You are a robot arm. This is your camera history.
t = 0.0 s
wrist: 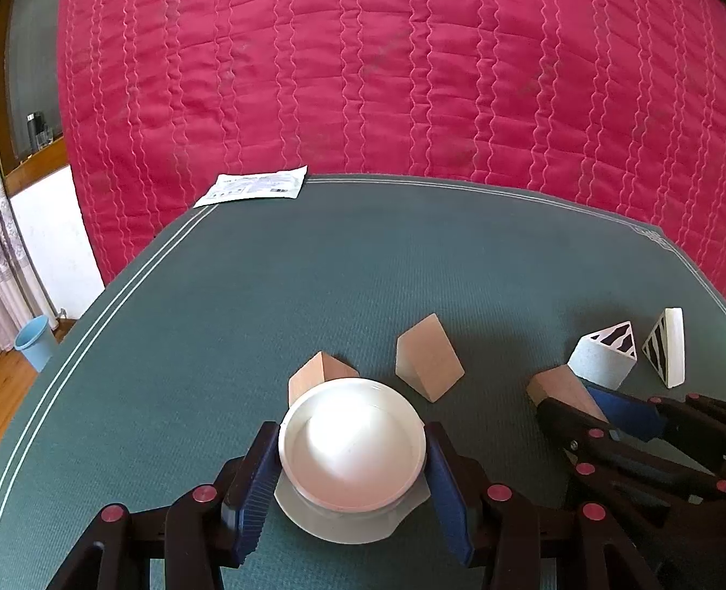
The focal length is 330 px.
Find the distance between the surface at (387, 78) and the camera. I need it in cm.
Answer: Approx. 43 cm.
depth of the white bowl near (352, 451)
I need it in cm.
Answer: Approx. 10 cm.
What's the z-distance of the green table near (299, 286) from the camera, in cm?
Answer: Approx. 25 cm.
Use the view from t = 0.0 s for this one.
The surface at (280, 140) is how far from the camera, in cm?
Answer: Approx. 49 cm.
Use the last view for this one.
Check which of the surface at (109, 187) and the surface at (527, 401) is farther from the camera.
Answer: The surface at (109, 187).
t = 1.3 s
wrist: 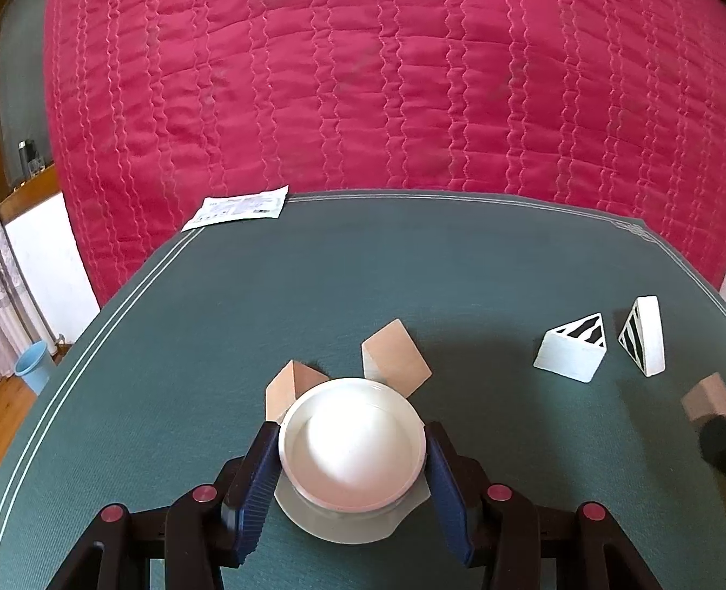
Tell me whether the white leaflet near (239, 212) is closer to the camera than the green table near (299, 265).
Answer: No.
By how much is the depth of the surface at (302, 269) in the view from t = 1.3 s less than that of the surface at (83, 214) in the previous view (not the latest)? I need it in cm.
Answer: 27 cm.
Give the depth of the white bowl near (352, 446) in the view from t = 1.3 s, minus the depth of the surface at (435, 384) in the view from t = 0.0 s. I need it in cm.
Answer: -6 cm.
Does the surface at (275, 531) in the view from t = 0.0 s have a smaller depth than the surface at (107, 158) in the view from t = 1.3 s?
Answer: Yes.
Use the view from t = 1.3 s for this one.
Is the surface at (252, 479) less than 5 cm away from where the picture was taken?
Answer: No.
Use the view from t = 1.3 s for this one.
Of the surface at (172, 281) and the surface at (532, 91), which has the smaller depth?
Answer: The surface at (172, 281).
